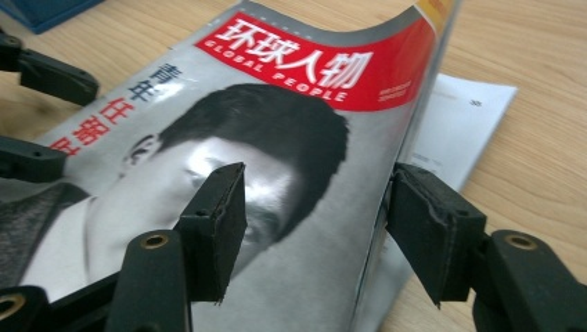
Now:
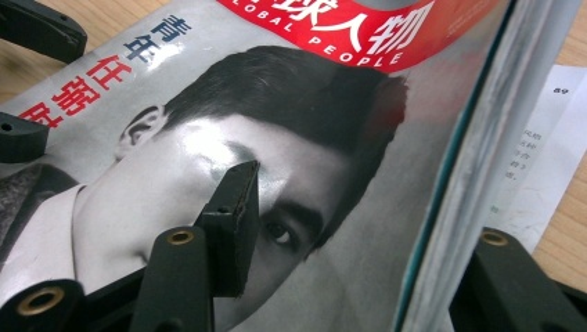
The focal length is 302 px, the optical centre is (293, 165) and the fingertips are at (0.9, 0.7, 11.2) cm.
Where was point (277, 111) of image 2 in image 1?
[245, 132]
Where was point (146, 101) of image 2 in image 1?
[144, 131]
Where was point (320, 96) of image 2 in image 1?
[280, 119]
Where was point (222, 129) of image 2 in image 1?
[202, 149]
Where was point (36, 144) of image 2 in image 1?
[57, 167]
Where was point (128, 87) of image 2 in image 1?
[131, 121]
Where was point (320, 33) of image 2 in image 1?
[283, 70]
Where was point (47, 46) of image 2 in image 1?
[69, 94]
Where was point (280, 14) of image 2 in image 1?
[252, 58]
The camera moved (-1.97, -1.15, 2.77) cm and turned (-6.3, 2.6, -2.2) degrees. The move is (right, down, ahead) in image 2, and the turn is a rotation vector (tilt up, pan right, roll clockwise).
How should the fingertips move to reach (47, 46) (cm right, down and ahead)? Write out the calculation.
In image 1: (69, 94)
Lens distortion: small
Without the rotation = (69, 94) rotated by (6.3, -2.6, 2.2) degrees = (42, 45)
Shift in x = 42 − 47 = -5 px, too small to triangulate
Depth by eye ≈ 15.0 cm
Right of the camera = (x − centre x) × depth / focal length = (47 − 293) × 15.0 / 302 = -12.2 cm
Down from the camera = (y − centre y) × depth / focal length = (46 − 165) × 15.0 / 302 = -5.9 cm
From the fingertips = (right, down, depth) − fingertips = (-12.2, -5.9, 15.0) − (0.9, 0.7, 11.2) = (-13.1, -6.6, 3.8) cm
Would the fingertips close on that exact spot? no
